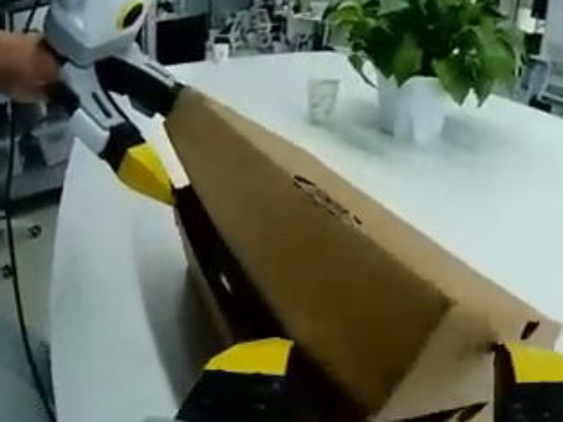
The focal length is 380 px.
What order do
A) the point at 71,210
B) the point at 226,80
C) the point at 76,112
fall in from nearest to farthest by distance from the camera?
the point at 76,112, the point at 71,210, the point at 226,80

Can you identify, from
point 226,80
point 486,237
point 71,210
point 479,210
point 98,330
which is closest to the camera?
point 98,330

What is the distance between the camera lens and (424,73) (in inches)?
23.31

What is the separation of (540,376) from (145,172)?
23.4 centimetres

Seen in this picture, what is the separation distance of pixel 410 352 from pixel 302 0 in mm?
6685

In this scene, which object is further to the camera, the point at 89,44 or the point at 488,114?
the point at 488,114

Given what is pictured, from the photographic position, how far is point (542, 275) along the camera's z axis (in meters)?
0.331

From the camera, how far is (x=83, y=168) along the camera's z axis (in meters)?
0.614

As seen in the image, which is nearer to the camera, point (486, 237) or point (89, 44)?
point (89, 44)

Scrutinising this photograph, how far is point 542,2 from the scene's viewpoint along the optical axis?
13.431 ft

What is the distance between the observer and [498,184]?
51.4 cm

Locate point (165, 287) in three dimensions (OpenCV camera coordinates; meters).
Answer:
(-0.119, 0.076, 0.364)

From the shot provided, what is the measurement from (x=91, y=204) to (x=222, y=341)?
1.061 ft

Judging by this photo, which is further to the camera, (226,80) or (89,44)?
(226,80)

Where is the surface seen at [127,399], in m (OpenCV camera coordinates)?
(-0.128, 0.143, 0.252)

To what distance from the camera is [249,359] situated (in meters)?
0.100

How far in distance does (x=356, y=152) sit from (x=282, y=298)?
1.767ft

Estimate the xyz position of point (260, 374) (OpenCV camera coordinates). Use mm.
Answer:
(-8, 42, 93)

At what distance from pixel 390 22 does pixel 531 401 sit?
643mm

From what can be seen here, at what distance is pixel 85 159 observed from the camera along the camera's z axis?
647mm

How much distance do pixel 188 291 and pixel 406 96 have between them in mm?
513

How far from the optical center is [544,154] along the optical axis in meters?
0.620

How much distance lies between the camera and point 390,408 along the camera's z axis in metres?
0.092
